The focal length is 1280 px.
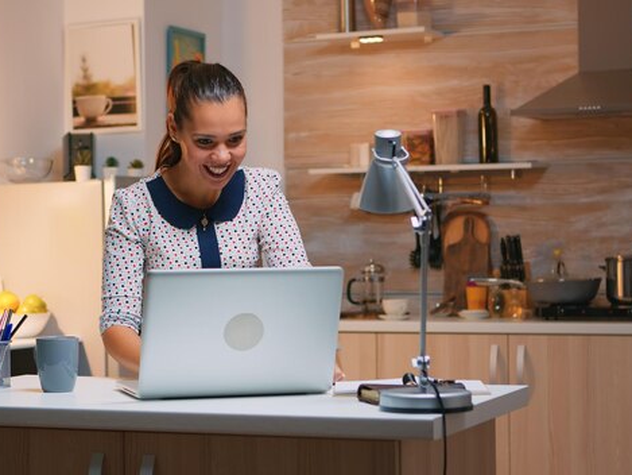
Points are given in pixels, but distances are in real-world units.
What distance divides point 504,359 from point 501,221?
2.58 ft

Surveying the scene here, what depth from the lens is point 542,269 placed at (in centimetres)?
542

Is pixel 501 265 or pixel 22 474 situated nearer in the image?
pixel 22 474

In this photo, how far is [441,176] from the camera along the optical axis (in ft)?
18.3

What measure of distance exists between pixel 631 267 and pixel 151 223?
103 inches

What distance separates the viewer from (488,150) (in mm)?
5382

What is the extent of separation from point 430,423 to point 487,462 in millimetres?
572

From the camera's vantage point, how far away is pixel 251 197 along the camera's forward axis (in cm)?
300

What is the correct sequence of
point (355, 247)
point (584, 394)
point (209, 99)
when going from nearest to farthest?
point (209, 99)
point (584, 394)
point (355, 247)

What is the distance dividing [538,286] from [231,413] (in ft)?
10.1

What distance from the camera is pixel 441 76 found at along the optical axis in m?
5.57

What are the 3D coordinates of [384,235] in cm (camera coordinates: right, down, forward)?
(30, -1, 567)

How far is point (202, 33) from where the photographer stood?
5.83 meters

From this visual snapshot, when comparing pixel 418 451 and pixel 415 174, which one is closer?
pixel 418 451

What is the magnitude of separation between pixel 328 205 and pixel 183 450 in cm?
358

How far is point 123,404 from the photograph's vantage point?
2.31 m

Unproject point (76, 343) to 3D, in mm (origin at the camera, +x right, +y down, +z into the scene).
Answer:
(-483, 213, 2560)

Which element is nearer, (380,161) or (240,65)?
(380,161)

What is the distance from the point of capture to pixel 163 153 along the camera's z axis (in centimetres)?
300

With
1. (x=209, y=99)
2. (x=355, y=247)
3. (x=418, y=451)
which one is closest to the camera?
(x=418, y=451)

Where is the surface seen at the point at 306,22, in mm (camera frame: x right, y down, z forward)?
(-43, -978, 5814)

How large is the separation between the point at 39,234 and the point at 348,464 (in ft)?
11.0

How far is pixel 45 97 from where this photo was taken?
221 inches
